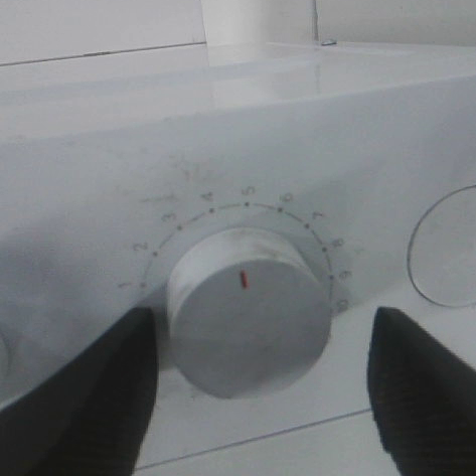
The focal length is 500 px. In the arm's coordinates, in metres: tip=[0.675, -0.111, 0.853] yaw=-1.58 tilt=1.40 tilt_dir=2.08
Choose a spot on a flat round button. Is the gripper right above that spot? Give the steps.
Flat round button: pixel (465, 247)
Going straight down, the gripper lands at: (258, 346)
Offset right in the picture ~ -0.016 m (as if seen from straight overhead; perspective puts the point's pixel right of the landing spot)
Offset up in the picture ~ 0.005 m
Picture right, in the arm's axes = (cos(yaw), sin(yaw)) = (cos(-1.58), sin(-1.58)) = (-0.009, -1.000)
Picture up, in the arm's axes = (-sin(yaw), cos(yaw)) = (1.000, -0.009)
Move = offset right * picture right + offset up * picture up = -0.016 * (-0.009, -1.000) + 0.005 * (1.000, -0.009) = (0.005, 0.016) m
Target = tip + move = (0.675, -0.111) + (0.005, 0.016) = (0.680, -0.095) m
Length of the move = sqrt(0.005**2 + 0.016**2) = 0.017 m
Lined up (within 0.02 m)? 0.017 < 0.02, so yes
